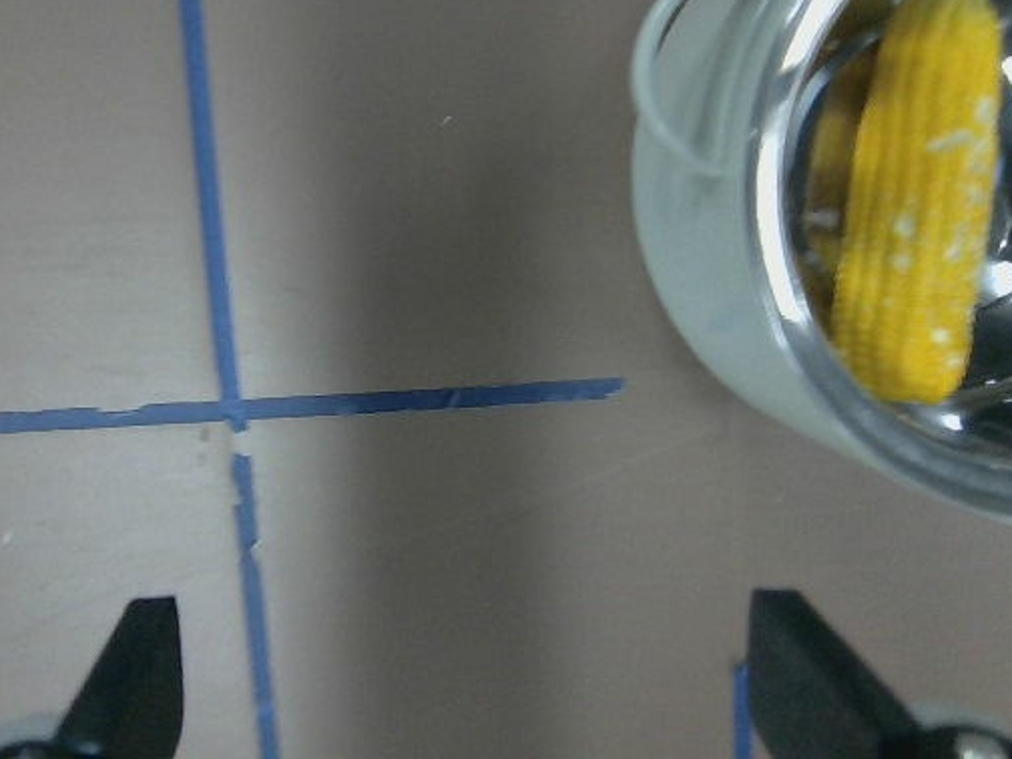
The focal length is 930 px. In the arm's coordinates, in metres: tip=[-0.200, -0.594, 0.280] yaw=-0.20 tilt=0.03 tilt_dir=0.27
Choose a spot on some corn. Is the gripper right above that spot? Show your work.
Corn: at (916, 221)
Spot straight below the gripper: (399, 347)
Error right in the image ≈ 0.185 m
Error up in the image ≈ 0.057 m
Image right, in the arm's axes = (cos(yaw), sin(yaw)) = (cos(-0.20), sin(-0.20)) = (0.980, -0.199)
Image up, in the arm's axes = (-sin(yaw), cos(yaw)) = (0.199, 0.980)
Move = error right × image right + error up × image up = 0.185 × (0.980, -0.199) + 0.057 × (0.199, 0.980) = (0.193, 0.019) m
New position = tip + move = (-0.200, -0.594) + (0.193, 0.019) = (-0.007, -0.575) m
Length of the move = √(0.193² + 0.019²) = 0.194 m
Lined up (within 0.02 m)? 0.194 ≥ 0.02, so no
